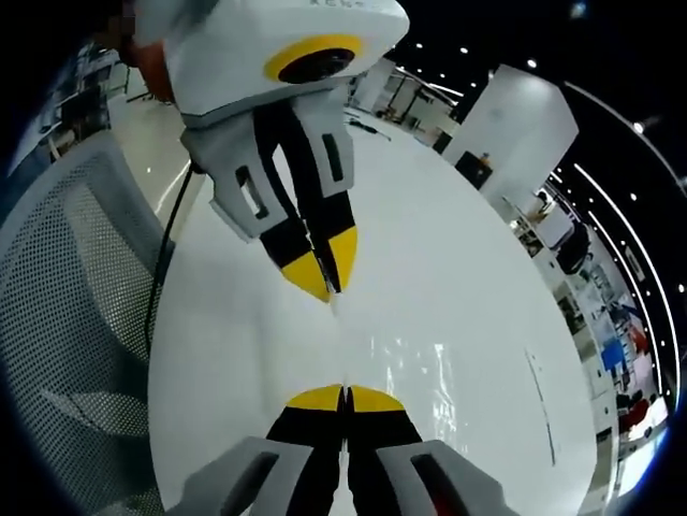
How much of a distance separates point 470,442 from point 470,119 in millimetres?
3173

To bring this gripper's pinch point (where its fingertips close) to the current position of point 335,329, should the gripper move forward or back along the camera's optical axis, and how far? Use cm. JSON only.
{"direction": "forward", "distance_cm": 9.2}

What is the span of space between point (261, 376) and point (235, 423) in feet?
0.154

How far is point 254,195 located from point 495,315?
1.423 feet

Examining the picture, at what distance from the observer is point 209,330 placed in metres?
0.166

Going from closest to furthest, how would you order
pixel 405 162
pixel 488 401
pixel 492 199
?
pixel 488 401
pixel 405 162
pixel 492 199

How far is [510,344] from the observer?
0.321 meters

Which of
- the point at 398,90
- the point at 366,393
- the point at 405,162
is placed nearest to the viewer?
the point at 366,393

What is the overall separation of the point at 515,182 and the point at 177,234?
112.21 inches

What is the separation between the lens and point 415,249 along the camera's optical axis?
0.371 metres

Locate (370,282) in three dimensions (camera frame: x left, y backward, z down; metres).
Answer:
(-0.032, -0.280, 0.015)

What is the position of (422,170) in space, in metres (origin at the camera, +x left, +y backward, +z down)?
(-0.290, -0.758, -0.376)

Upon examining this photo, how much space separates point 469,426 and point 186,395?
297 mm

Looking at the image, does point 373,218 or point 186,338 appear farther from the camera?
point 373,218

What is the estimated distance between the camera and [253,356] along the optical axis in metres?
0.170

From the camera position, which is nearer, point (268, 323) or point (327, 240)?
point (327, 240)

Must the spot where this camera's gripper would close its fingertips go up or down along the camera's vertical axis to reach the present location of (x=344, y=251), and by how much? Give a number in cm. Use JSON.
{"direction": "up", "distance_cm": 6.7}

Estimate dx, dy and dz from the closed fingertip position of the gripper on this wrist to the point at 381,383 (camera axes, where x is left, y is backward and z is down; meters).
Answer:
(-0.024, -0.071, 0.055)

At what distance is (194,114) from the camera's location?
0.177ft

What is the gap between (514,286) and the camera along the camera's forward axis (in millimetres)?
484

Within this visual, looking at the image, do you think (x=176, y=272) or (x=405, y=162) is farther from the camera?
(x=405, y=162)

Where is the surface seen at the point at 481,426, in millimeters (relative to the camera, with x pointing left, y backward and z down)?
(-173, -197, 199)

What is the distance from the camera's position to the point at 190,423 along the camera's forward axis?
0.111 m

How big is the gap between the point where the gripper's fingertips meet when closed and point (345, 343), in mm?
88

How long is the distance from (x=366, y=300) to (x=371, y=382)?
0.314 ft

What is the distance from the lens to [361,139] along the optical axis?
0.722 metres

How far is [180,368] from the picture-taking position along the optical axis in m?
0.134
